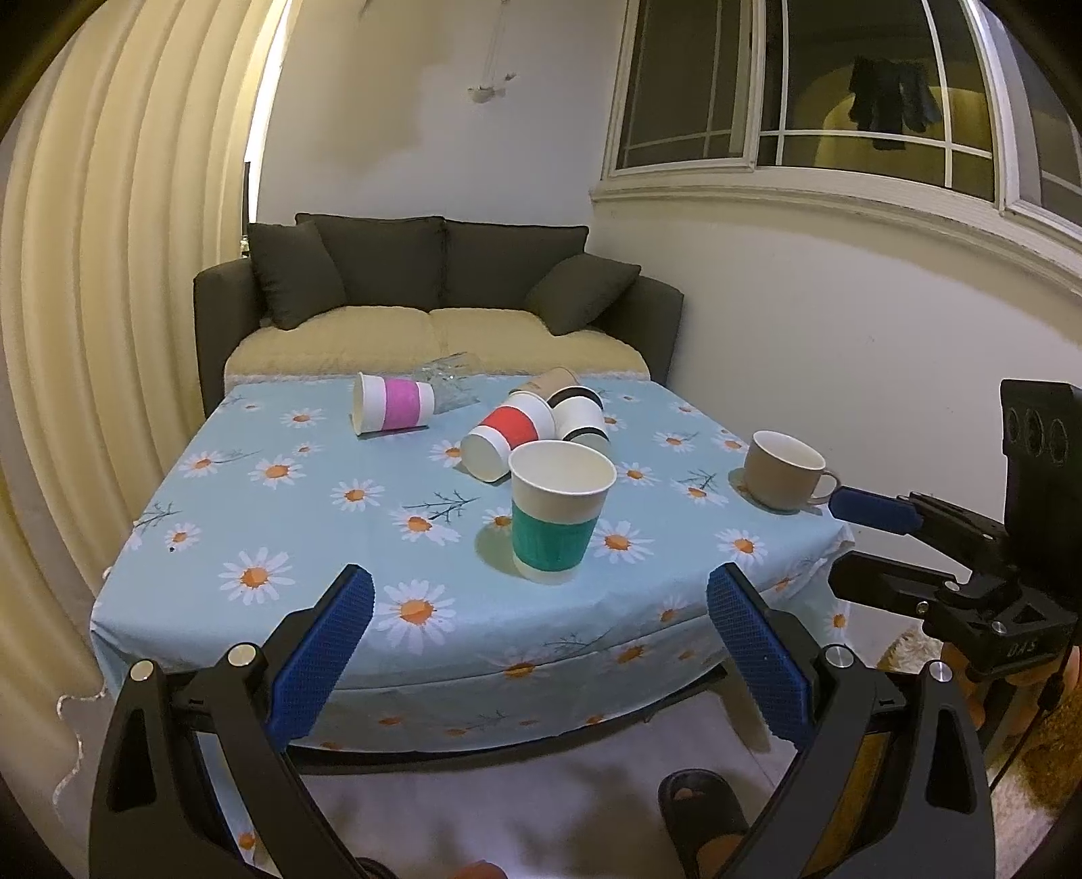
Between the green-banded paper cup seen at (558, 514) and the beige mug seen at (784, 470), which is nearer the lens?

The green-banded paper cup

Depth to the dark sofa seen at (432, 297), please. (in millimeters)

1357 millimeters

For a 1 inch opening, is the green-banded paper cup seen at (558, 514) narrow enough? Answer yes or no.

No

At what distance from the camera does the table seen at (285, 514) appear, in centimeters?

32.0 centimeters

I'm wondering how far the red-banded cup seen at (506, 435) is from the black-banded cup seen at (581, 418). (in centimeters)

9.4 centimeters

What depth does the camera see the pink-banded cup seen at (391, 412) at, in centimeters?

45.9 centimeters

